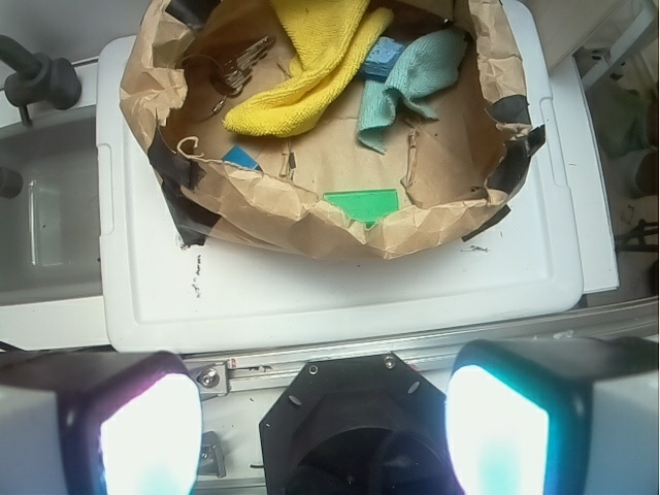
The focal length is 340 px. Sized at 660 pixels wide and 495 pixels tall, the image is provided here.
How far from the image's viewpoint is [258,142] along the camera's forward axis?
0.272 metres

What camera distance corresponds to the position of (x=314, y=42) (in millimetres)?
258
